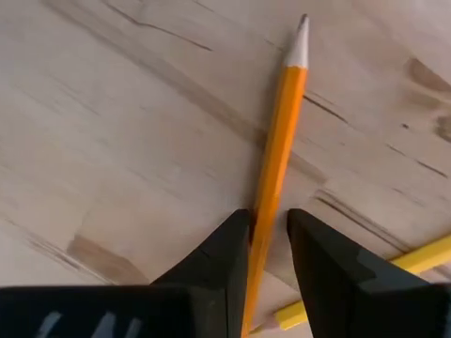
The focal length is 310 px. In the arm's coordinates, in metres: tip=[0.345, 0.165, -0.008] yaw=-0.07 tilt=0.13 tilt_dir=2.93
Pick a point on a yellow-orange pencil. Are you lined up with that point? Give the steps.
Yellow-orange pencil: pixel (292, 81)
Spot straight below the gripper: (274, 220)
Offset right in the image ≈ 0.004 m
Offset up in the image ≈ 0.048 m
Image right, in the arm's axes = (cos(yaw), sin(yaw)) = (cos(-0.07), sin(-0.07)) = (0.998, -0.070)
Image up, in the arm's axes = (-sin(yaw), cos(yaw)) = (0.070, 0.998)
Move = offset right * image right + offset up * image up = 0.004 * (0.998, -0.070) + 0.048 * (0.070, 0.998) = (0.007, 0.048) m
Goal = tip + move = (0.345, 0.165) + (0.007, 0.048) = (0.352, 0.213) m
Distance to move = sqrt(0.007^2 + 0.048^2) = 0.049 m
Lined up (within 0.02 m)? 0.049 >= 0.02, so no
